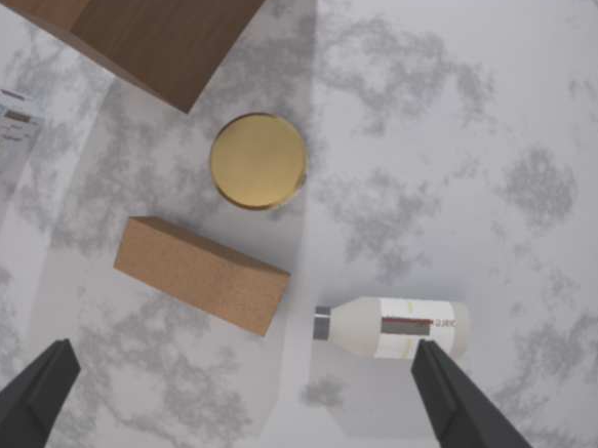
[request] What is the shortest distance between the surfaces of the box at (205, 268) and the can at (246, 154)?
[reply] 4 centimeters.
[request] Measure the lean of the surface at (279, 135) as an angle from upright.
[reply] 90°.
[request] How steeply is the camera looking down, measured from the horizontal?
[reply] 87°.
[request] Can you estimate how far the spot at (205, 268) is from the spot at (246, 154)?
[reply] 10 centimeters.
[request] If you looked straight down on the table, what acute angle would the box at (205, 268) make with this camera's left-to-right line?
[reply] 22°.
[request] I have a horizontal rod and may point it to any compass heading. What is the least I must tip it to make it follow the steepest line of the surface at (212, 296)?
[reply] 0°.
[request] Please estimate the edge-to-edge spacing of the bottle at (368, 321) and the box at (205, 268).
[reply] 3 centimeters.
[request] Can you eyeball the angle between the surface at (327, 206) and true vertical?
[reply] 90°.
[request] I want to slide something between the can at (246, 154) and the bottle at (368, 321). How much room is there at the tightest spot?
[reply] 9 centimeters.
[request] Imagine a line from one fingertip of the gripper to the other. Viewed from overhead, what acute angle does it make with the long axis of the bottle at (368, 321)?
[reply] 5°.
